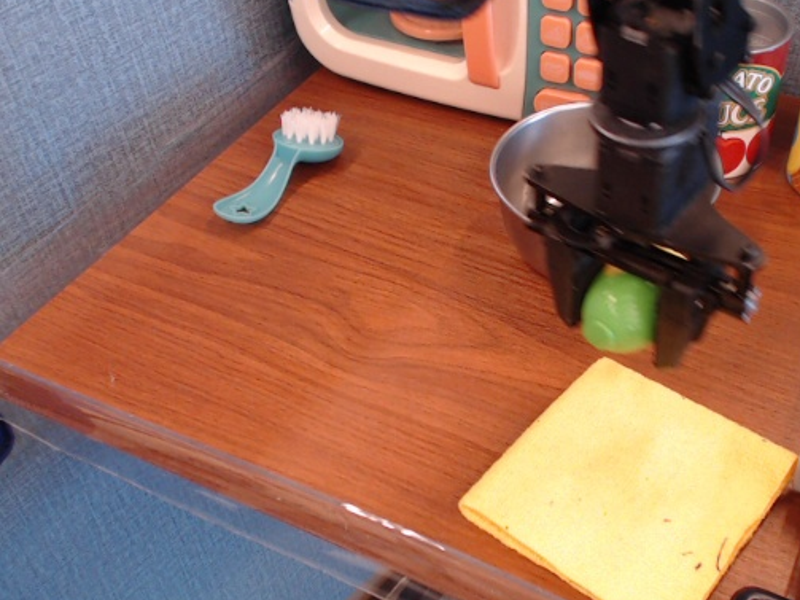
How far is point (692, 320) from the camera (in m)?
0.371
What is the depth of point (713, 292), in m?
0.368
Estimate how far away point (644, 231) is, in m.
0.361
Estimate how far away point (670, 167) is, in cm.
34.3
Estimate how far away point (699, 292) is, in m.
0.361
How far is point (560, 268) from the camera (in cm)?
39.8
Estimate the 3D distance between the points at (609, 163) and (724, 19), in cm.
6.5
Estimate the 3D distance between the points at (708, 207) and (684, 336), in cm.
5.1
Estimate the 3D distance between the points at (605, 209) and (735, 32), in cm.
8.0
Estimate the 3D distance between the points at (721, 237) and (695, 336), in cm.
6.1
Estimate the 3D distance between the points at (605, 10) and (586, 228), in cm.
9.4
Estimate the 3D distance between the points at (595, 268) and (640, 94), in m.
0.103
